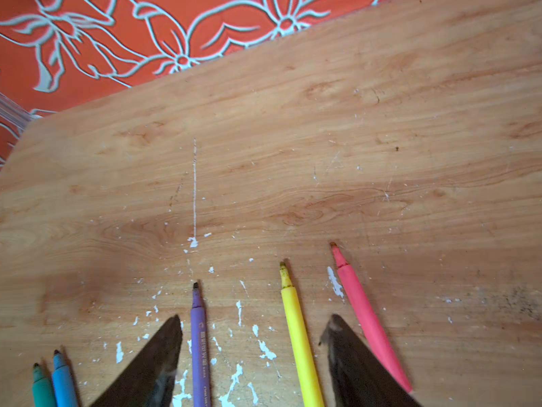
Question: Would a coin placed midway between the white paint flecks at (x=265, y=348) and the pink pen at (x=366, y=317) be on the left of the pink pen at (x=366, y=317) in the photo?
Answer: yes

Question: Asked to hand over the left-hand one of the two as seen in the picture, which would you give, the white paint flecks at (x=265, y=348) or the green pen at (x=40, y=387)?
Answer: the green pen

Question: For someone standing across from the camera and looking straight back at it, is the green pen at (x=40, y=387) to the right or left of the pink pen at (x=366, y=317)?
Answer: right

